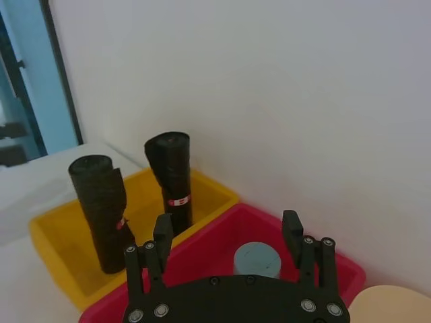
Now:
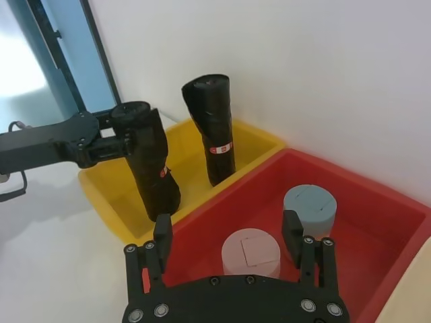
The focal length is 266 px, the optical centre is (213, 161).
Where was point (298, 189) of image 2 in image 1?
[248, 246]
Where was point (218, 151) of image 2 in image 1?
[176, 203]
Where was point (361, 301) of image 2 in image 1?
out of view
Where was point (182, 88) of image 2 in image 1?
[145, 144]
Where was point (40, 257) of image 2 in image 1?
out of view
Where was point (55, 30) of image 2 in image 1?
[19, 60]
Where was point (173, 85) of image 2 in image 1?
[137, 130]
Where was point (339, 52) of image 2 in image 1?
[284, 125]
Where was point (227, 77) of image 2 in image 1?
[187, 136]
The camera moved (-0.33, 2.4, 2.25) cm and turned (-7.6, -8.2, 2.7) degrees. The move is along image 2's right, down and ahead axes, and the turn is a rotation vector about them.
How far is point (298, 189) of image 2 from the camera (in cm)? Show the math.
Match in image 1: (248, 246)
Lens distortion: small
Without the rotation = (248, 246) rotated by (7.6, 8.2, -2.7) degrees = (289, 208)
Shift in y = 208 - 189 = 19 px
Pixels from centre = 208 - 161 = 47 px
Depth = (focal length * move down - pixels from centre * move ahead) / shift = (266 * 2.4 - 47 * 2.25) / 19 = (638.4 - 105.75) / 19 = 532.65 / 19 = 28.0 cm
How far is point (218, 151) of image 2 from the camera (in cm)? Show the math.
Match in image 1: (176, 203)
Lens distortion: small
Without the rotation = (176, 203) rotated by (7.6, 8.2, -2.7) degrees = (216, 168)
Shift in y = 168 - 151 = 17 px
Pixels from centre = 168 - 161 = 7 px
Depth = (focal length * move down - pixels from centre * move ahead) / shift = (266 * 2.4 - 7 * 2.25) / 17 = (638.4 - 15.75) / 17 = 622.65 / 17 = 36.6 cm
